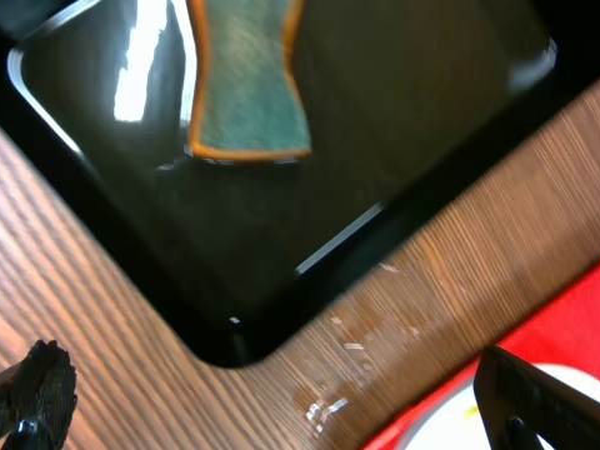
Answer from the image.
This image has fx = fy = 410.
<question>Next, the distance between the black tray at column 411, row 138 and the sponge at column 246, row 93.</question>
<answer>10.3 centimetres</answer>
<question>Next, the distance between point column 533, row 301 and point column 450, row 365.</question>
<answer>6.9 centimetres</answer>
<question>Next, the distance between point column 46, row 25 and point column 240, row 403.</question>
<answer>21.4 centimetres</answer>
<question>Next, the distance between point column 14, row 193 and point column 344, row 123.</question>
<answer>16.9 centimetres</answer>
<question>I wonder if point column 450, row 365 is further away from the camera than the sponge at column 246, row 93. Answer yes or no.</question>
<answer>Yes</answer>
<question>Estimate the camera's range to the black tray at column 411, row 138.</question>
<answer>23.1 centimetres</answer>
